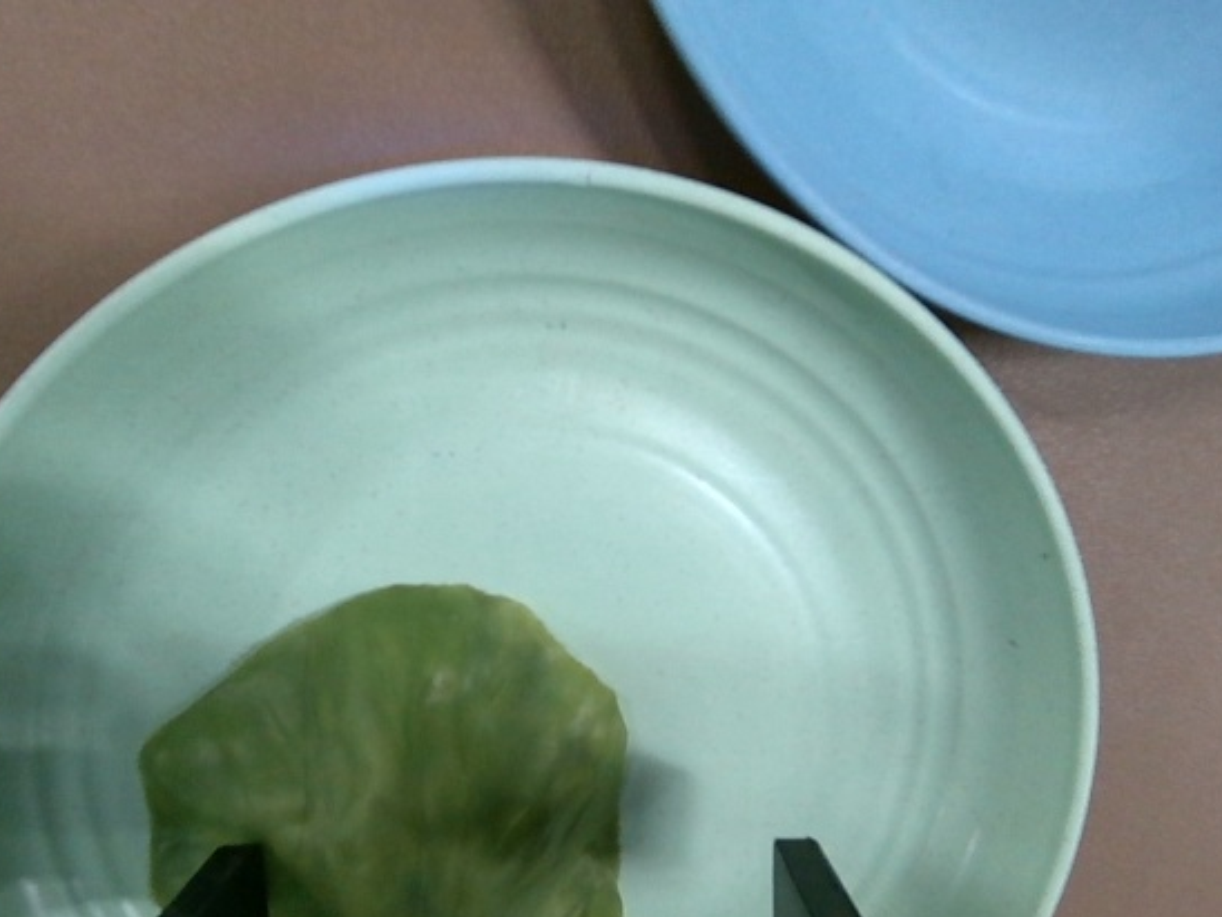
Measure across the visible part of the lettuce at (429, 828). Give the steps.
Real size ~ 8.1 cm
Edges: (151, 834), (619, 825)
Size in the image = sqrt((619 - 151)**2 + (834 - 825)**2) = 468 px
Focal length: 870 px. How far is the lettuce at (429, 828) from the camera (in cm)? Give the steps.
Depth = focal length * real size / size in the image = 870 * 8.1 / 468 = 15.1 cm
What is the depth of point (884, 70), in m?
0.148
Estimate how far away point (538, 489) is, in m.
0.152
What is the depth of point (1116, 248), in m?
0.152
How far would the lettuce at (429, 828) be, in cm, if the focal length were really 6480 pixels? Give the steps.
Depth = focal length * real size / size in the image = 6480 * 8.1 / 468 = 112.2 cm
